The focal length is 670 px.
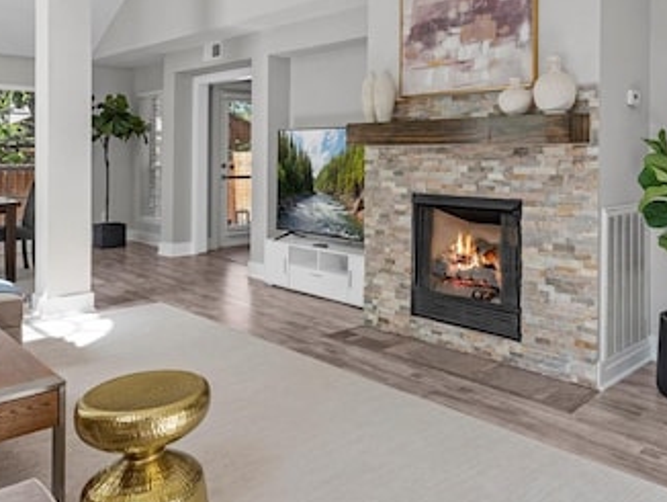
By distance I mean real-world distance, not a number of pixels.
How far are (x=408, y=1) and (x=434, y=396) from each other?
243 centimetres

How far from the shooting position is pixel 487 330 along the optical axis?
3952mm

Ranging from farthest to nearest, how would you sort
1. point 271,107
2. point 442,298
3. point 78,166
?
point 271,107, point 78,166, point 442,298

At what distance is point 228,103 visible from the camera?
27.6ft

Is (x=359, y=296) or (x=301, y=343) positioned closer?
(x=301, y=343)

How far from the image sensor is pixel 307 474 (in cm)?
267

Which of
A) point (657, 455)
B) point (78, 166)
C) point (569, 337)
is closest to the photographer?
point (657, 455)

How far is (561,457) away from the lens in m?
2.68

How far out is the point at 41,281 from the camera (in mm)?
5325

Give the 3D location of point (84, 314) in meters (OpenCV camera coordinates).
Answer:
(-1.80, 0.43, 5.37)

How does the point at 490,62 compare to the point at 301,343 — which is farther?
the point at 301,343

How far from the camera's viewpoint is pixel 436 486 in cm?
252

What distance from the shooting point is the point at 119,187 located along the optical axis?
9435 millimetres

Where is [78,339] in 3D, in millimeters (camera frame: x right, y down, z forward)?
(-1605, 531, 4711)

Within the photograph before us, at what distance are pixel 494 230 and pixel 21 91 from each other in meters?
7.41

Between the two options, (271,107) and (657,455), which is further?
(271,107)

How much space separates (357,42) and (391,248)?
2.15 metres

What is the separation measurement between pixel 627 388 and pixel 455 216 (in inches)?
54.8

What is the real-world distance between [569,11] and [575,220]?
1120 millimetres

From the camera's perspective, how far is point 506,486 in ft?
8.17

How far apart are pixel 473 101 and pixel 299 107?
304 centimetres

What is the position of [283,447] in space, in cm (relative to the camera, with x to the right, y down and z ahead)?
(-18, 78, 290)

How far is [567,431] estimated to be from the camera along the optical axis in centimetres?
294
